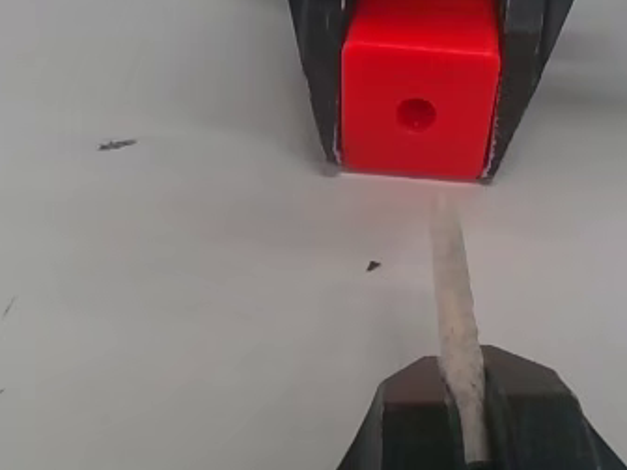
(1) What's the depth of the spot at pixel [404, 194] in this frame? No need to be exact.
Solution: Depth: 0.15 m.
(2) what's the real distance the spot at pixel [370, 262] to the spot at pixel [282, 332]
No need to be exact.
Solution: About 0.02 m apart.
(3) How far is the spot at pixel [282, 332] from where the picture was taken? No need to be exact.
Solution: 0.13 m or so.
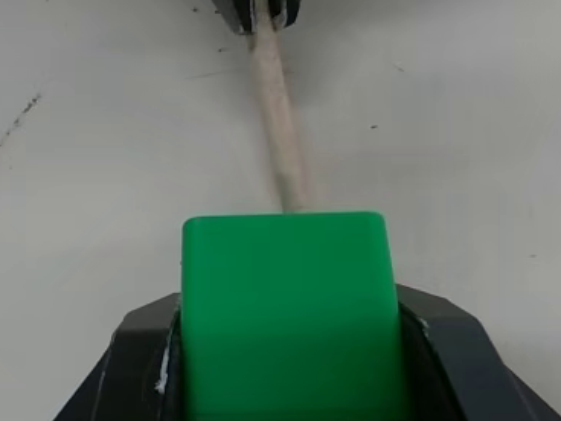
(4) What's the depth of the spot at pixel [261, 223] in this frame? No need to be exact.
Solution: Depth: 0.08 m.
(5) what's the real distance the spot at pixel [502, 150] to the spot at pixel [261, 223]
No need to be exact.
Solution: About 0.06 m apart.
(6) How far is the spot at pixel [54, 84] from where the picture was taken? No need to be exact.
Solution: 0.12 m or so.
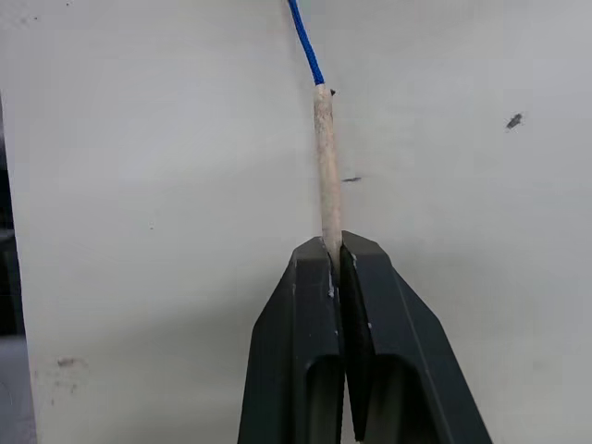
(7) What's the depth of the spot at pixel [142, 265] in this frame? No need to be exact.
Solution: Depth: 0.10 m.
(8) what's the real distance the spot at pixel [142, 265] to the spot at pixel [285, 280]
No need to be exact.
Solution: About 0.05 m apart.
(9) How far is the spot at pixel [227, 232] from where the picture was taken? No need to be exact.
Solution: 0.11 m or so.
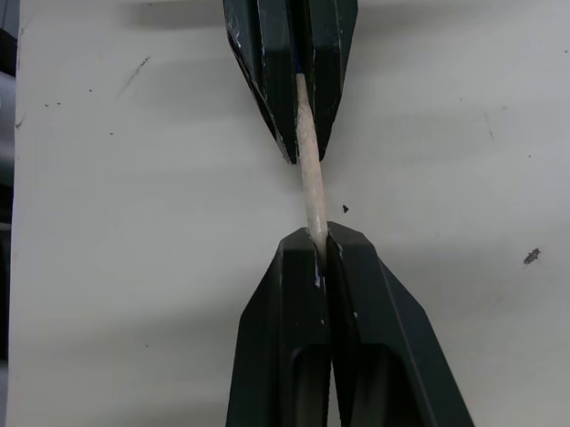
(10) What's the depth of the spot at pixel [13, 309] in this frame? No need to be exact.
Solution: Depth: 0.10 m.
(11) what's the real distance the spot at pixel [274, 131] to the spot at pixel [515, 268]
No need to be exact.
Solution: About 0.09 m apart.
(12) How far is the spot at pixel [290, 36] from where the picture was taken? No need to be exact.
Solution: 0.08 m or so.
